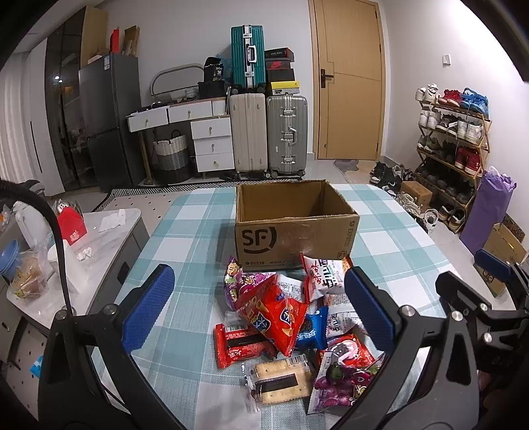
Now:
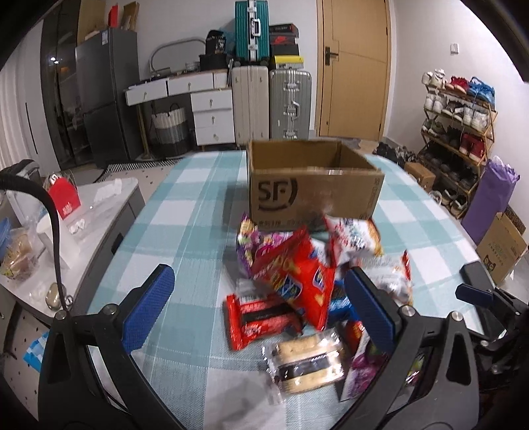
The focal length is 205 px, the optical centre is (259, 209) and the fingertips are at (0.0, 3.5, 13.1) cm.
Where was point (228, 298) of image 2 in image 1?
[217, 326]
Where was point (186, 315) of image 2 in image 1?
[183, 339]
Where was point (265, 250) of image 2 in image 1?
[247, 289]
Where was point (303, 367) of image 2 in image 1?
[274, 384]
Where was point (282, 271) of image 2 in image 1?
[256, 309]
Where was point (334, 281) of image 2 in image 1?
[305, 314]
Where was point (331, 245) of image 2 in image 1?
[306, 283]
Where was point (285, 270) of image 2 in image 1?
[258, 308]
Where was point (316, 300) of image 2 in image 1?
[284, 332]
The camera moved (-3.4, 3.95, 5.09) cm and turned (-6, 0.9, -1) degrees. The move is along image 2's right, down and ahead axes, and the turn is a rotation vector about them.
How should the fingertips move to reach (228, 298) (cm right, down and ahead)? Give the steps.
Same point in image 1: (217, 326)
Lens distortion: too large to triangulate
Estimated depth ≈ 24.4 cm
Right of the camera ≈ -4.0 cm
Down from the camera ≈ 11.5 cm
Offset = (right, down, depth) - fingertips = (-4.0, 11.5, 24.4) - (0.0, 3.5, 13.1) = (-4.0, 8.0, 11.3) cm
Between the fingers? no
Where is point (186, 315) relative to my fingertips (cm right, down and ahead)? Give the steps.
Same point in image 1: (183, 339)
Lens distortion: too large to triangulate
Estimated depth ≈ 23.8 cm
Right of the camera ≈ -9.9 cm
Down from the camera ≈ 14.5 cm
Offset = (right, down, depth) - fingertips = (-9.9, 14.5, 23.8) - (0.0, 3.5, 13.1) = (-9.9, 11.0, 10.7) cm
Between the fingers? no
